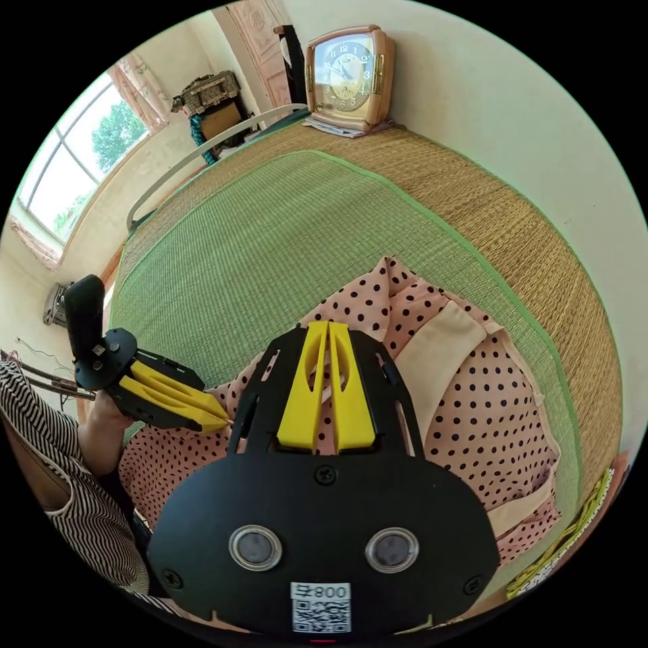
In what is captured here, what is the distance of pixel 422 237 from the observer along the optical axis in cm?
20.5

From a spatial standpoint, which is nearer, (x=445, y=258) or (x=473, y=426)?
(x=473, y=426)

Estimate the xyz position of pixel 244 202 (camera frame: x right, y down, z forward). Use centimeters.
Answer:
(-16.5, -25.4, 31.1)

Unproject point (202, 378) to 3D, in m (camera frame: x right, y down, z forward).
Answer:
(-0.160, 0.063, 0.212)

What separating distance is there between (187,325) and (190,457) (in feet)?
0.623

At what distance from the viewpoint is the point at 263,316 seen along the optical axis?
219mm

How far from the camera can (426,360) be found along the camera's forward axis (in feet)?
0.540

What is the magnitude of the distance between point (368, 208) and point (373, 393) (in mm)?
260

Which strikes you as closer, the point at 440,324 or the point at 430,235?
the point at 440,324

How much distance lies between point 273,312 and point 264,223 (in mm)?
168

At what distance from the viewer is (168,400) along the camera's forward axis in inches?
5.11

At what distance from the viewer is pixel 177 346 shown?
0.777 ft

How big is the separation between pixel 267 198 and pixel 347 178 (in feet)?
0.491

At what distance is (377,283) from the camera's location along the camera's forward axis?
0.171m

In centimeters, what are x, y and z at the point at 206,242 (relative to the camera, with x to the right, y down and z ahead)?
(-22.6, -16.5, 29.6)

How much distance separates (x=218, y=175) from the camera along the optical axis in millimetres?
413

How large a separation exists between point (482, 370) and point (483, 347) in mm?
23

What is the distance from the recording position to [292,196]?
28.2 cm

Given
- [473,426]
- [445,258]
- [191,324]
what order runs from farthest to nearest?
[191,324]
[445,258]
[473,426]

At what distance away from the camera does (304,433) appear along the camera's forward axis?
2.39 inches

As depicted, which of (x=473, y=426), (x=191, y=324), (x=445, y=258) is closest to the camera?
(x=473, y=426)

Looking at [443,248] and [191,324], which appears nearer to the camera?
[443,248]

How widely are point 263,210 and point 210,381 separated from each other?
28.9 cm
